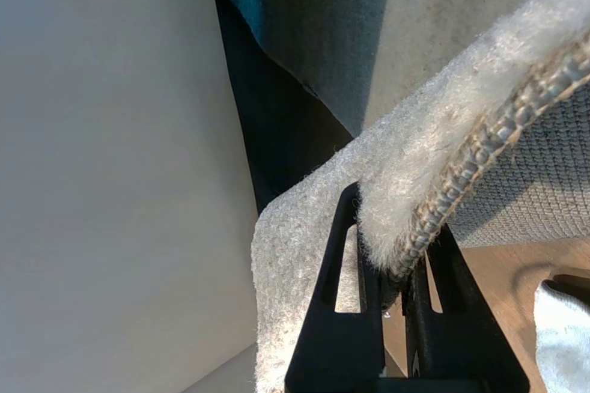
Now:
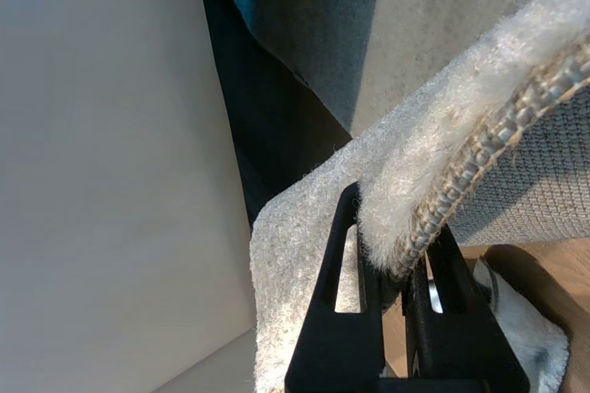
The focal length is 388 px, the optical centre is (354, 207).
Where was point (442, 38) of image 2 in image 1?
[450, 49]
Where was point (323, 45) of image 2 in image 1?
[332, 57]
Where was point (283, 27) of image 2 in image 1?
[292, 40]
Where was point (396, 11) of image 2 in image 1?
[404, 23]
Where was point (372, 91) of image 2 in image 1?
[381, 100]
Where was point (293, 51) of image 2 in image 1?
[302, 63]
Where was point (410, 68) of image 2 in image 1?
[418, 78]
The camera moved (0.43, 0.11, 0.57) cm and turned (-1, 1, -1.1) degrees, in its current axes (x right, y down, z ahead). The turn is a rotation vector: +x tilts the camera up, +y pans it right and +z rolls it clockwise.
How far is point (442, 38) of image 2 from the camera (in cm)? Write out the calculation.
Same point in image 1: (450, 49)
Lens distortion: small
Without the rotation = (450, 49) rotated by (1, -1, 1.1) degrees = (447, 44)
Shift in y = 44 - 38 = 6 px, too small to triangulate
Depth by eye ≈ 27.1 cm
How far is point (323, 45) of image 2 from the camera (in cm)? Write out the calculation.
Same point in image 1: (332, 57)
Lens distortion: small
Without the rotation = (332, 57) rotated by (1, -1, 1.1) degrees = (328, 49)
Shift in x = 328 - 323 = 5 px, too small to triangulate
Depth by eye ≈ 40.3 cm
